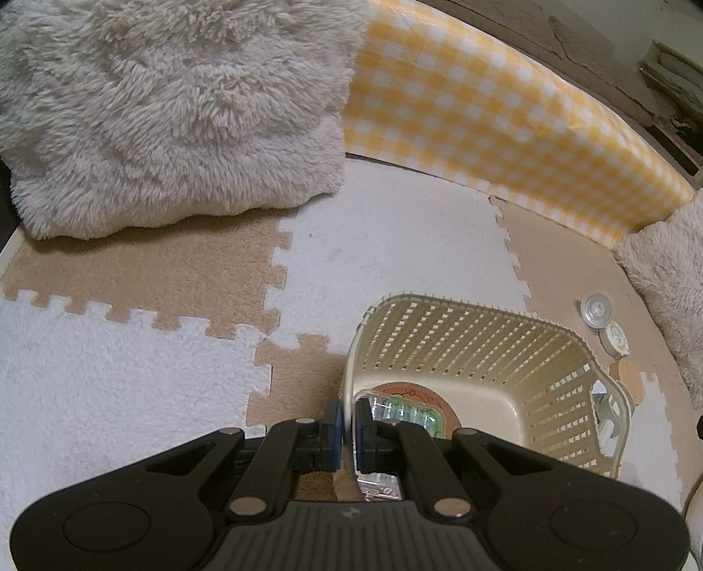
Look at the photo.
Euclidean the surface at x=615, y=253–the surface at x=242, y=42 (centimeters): 69.2
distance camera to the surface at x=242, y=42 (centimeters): 20.5
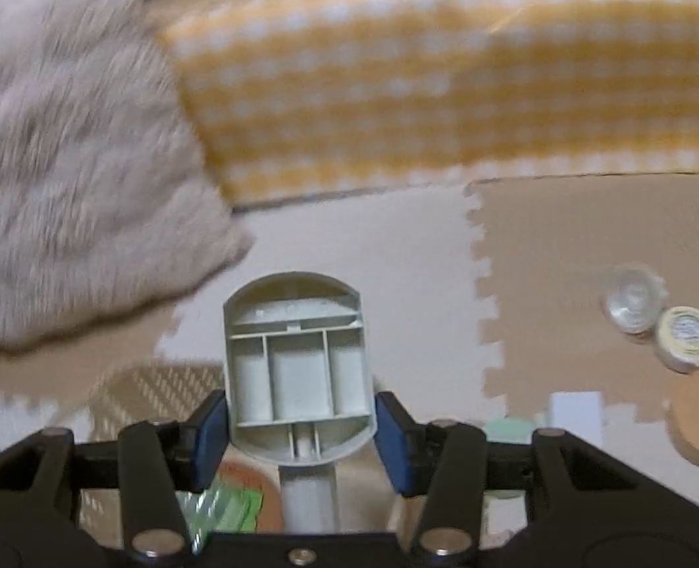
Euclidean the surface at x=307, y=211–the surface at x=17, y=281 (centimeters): 31.6
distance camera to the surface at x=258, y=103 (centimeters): 46.2
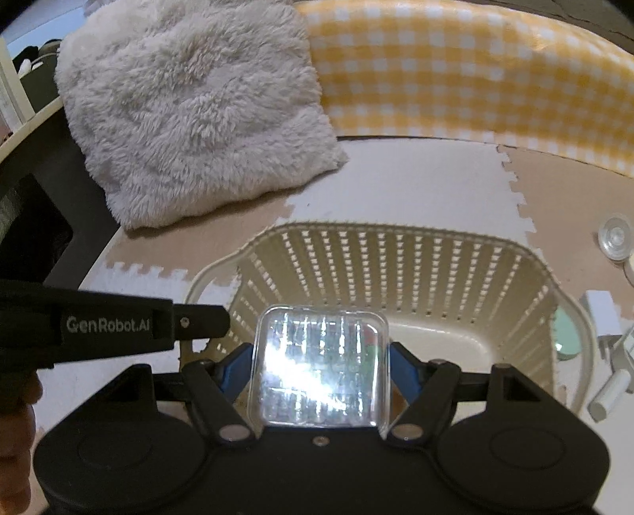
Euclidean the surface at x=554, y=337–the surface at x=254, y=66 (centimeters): 35.6
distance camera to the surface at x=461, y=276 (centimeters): 18.0
